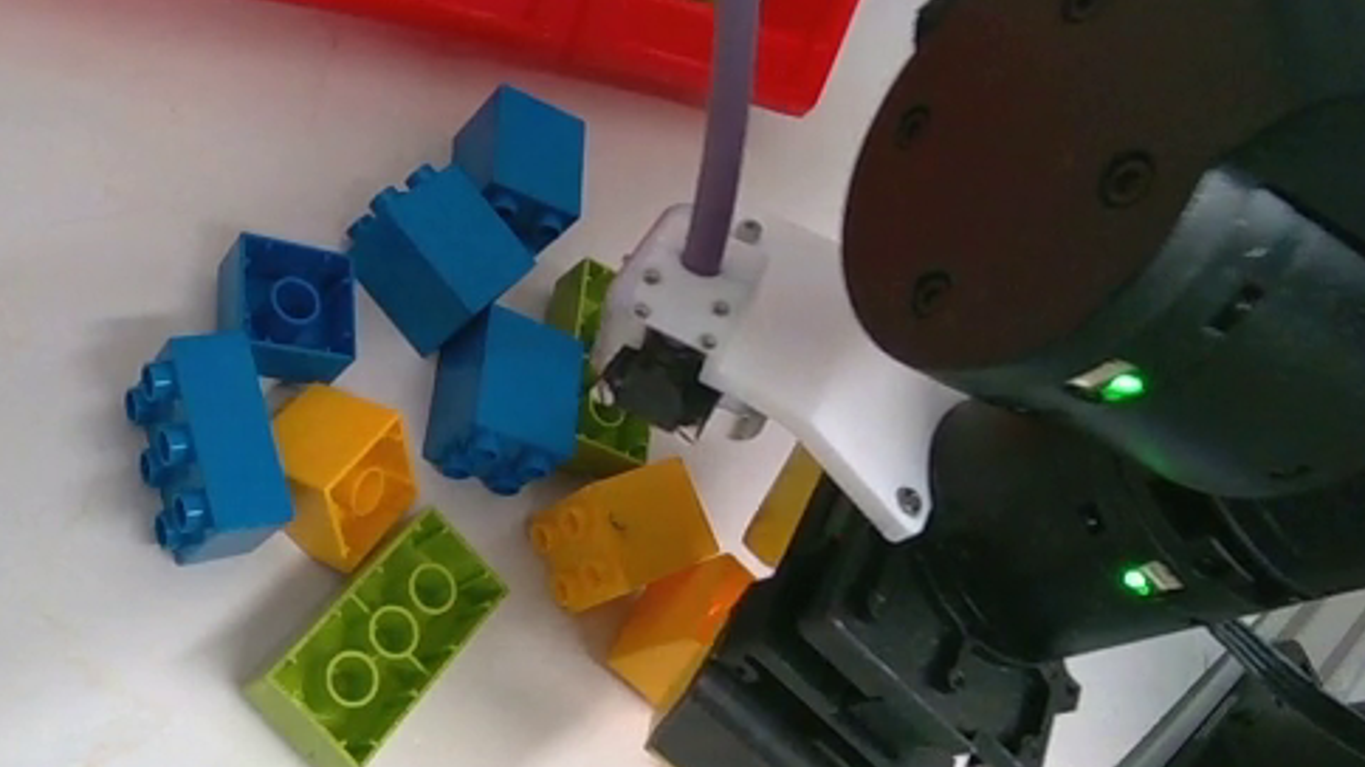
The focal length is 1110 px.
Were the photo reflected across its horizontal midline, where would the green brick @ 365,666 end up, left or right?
Left.
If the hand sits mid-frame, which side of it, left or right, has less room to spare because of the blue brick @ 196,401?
Left.
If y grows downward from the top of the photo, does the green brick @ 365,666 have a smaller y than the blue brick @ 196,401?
No.
